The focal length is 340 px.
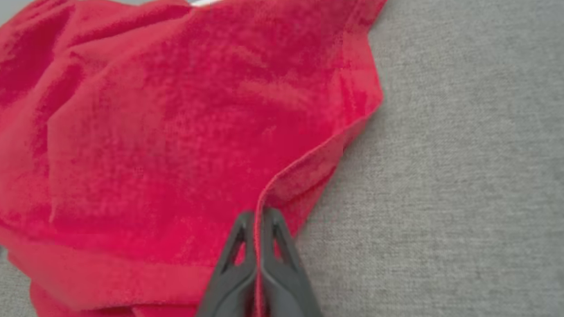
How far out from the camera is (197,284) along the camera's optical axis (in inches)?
4.11

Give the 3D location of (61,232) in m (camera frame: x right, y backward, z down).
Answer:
(-0.084, -0.123, 0.028)

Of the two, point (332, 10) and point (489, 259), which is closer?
point (489, 259)

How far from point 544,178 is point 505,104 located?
0.111 ft

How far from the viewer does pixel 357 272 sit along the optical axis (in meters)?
0.112

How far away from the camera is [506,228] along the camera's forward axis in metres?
0.108

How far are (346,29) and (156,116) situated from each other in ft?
0.325

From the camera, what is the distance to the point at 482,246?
10.7 centimetres

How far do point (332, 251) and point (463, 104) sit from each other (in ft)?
0.258

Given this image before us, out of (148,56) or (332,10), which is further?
(332,10)

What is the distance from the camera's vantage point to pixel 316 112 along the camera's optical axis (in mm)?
138

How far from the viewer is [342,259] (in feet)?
0.379

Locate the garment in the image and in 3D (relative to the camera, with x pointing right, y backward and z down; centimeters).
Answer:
(156, 121), at (-4.3, -11.5, -1.3)

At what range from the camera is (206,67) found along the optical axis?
0.395 ft

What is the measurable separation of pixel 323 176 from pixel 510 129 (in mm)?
68

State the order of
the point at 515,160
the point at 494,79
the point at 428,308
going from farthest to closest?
the point at 494,79
the point at 515,160
the point at 428,308

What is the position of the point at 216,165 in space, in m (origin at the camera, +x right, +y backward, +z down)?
(-0.023, -0.118, 0.003)

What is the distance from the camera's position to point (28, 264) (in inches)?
4.64
